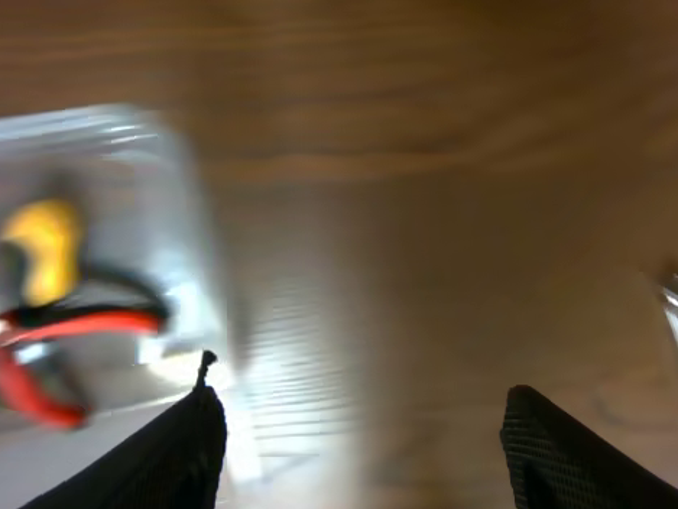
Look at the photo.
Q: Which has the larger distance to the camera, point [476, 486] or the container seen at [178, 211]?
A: point [476, 486]
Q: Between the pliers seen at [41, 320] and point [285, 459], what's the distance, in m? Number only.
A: 0.173
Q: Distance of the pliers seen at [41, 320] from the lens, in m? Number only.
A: 0.270
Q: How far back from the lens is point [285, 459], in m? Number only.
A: 0.319
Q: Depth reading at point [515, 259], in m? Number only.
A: 0.296
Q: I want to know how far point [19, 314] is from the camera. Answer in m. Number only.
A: 0.268
